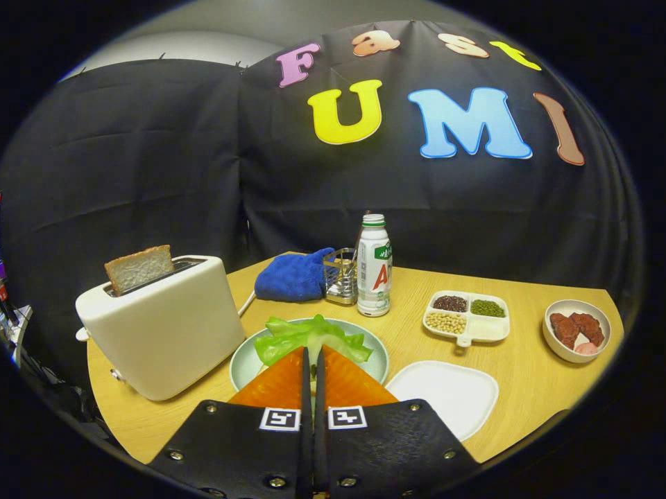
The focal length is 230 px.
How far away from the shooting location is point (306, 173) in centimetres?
84.5

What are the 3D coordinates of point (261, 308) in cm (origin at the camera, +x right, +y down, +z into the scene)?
(-15.3, 14.6, 46.1)

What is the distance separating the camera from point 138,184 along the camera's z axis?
638 mm

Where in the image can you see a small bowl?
(576,330)

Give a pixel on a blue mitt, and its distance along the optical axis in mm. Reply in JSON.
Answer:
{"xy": [291, 277], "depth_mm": 489}

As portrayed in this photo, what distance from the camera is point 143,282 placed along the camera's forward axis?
0.225 meters

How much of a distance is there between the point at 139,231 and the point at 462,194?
117.6cm

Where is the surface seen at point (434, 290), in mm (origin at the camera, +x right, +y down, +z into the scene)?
(234, 105, 477)

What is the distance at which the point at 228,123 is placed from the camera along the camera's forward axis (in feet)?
2.998

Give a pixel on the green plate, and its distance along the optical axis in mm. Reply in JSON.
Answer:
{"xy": [374, 360], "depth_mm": 273}

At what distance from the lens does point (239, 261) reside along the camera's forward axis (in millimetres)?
1148

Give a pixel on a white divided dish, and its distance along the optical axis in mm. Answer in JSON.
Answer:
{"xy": [467, 315], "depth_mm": 331}

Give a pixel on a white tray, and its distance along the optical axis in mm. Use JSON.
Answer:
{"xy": [444, 391], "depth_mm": 195}

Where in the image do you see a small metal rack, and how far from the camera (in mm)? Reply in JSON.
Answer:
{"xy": [341, 276], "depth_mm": 469}

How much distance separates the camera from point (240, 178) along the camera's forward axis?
41.71 inches

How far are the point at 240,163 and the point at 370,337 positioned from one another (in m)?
1.117

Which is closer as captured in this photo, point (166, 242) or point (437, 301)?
point (437, 301)

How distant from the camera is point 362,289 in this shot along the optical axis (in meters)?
0.405

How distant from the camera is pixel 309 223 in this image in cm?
90.4

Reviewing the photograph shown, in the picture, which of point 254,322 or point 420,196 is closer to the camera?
point 254,322

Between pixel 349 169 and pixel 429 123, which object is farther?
pixel 349 169

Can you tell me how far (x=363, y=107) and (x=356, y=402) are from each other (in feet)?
2.836

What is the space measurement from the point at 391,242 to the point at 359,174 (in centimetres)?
28.1
